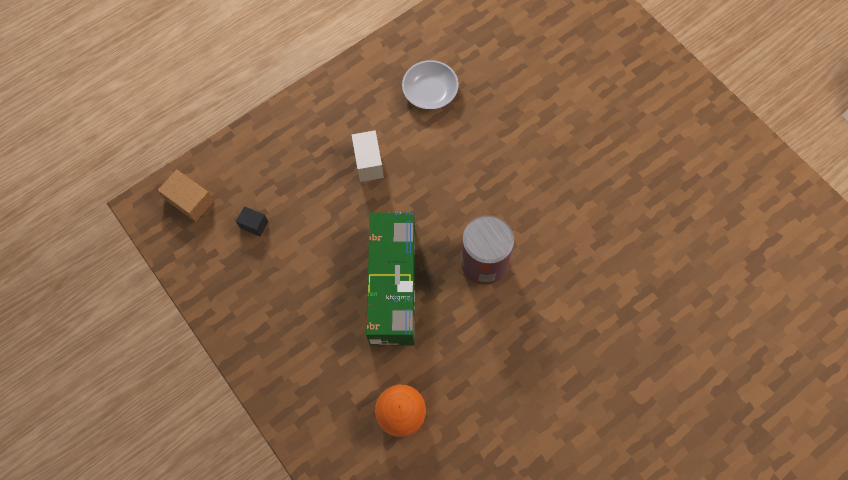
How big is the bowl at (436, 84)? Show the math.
Real size ≈ 9.5 cm
Edge pixels: (402, 84), (458, 84)
Apparent size = 458 - 402 = 56 px
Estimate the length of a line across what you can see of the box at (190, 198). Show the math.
Real size ≈ 7.6 cm
Edge pixels: (166, 181), (205, 209)
Apparent size = sqrt((205 - 166)^2 + (209 - 181)^2) = 48 px
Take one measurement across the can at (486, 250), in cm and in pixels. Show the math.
Real size ≈ 6.8 cm
Edge pixels: (462, 247), (510, 253)
Apparent size = sqrt((510 - 462)^2 + (253 - 247)^2) = 48 px
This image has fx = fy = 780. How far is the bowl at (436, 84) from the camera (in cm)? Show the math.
Depth = focal length * real size / apparent size = 780 * 9.5 / 56 = 132.3 cm
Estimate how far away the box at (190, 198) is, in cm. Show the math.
Depth = focal length * real size / apparent size = 780 * 7.6 / 48 = 123.5 cm
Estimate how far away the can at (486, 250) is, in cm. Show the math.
Depth = focal length * real size / apparent size = 780 * 6.8 / 48 = 110.5 cm
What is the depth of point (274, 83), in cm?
233.4
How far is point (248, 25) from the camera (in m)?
2.409
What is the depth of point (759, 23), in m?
2.380
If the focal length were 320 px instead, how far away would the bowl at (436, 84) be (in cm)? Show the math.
Depth = focal length * real size / apparent size = 320 * 9.5 / 56 = 54.3 cm
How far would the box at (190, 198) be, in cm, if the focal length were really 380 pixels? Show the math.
Depth = focal length * real size / apparent size = 380 * 7.6 / 48 = 60.2 cm
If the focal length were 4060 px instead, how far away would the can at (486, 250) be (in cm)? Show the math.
Depth = focal length * real size / apparent size = 4060 * 6.8 / 48 = 575.2 cm
